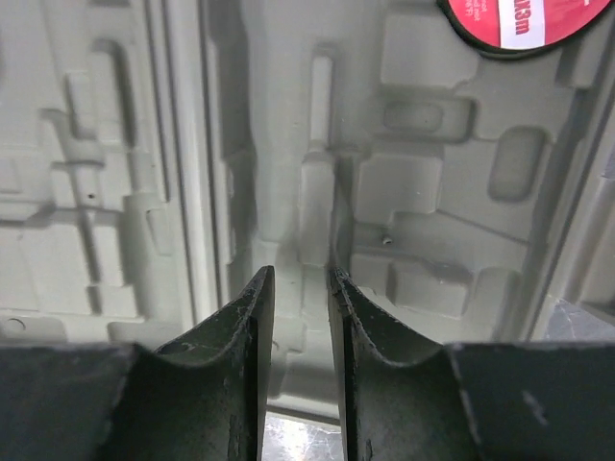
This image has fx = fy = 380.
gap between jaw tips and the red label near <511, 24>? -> 0.105 metres.
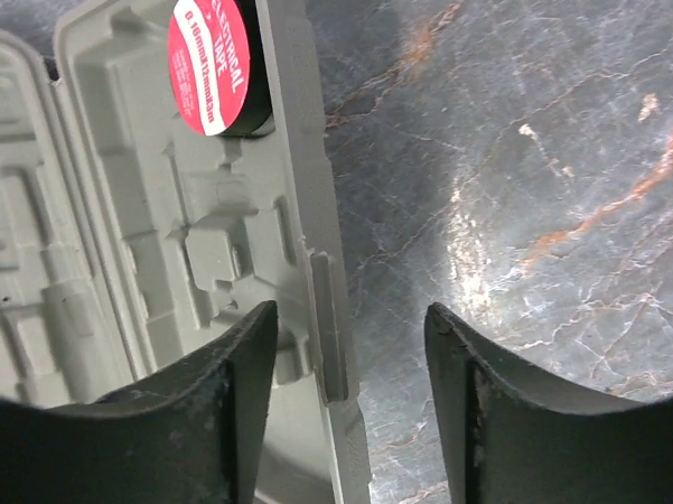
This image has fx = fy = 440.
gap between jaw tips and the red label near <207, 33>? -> 0.095 metres.
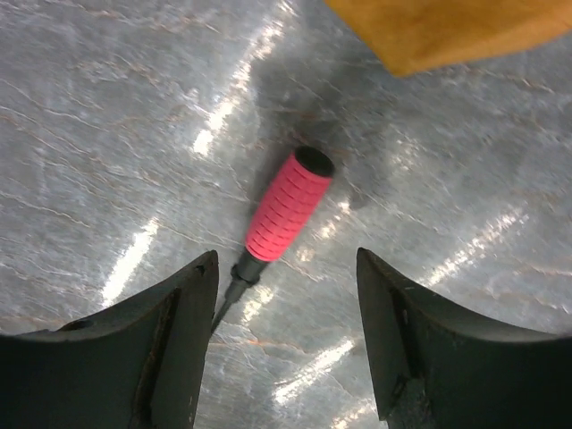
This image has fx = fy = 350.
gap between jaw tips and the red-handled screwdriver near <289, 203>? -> 0.025 metres.
